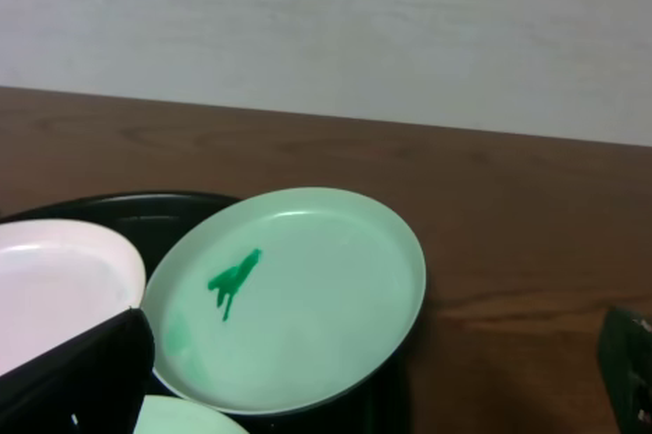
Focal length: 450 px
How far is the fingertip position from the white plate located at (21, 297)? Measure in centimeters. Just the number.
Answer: 32.4
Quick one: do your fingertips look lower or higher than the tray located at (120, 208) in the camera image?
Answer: lower
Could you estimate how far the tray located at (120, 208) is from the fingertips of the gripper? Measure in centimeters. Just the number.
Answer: 34.9
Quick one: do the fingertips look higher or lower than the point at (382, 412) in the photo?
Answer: higher
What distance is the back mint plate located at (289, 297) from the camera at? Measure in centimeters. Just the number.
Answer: 30.5
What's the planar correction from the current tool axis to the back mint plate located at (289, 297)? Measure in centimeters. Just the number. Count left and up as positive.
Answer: +5.2, -12.7
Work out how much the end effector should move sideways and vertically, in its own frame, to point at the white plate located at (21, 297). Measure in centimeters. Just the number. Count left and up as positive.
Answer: +23.9, -13.1
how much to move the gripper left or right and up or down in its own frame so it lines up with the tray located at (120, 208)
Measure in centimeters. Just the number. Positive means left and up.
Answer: +20.7, -10.6
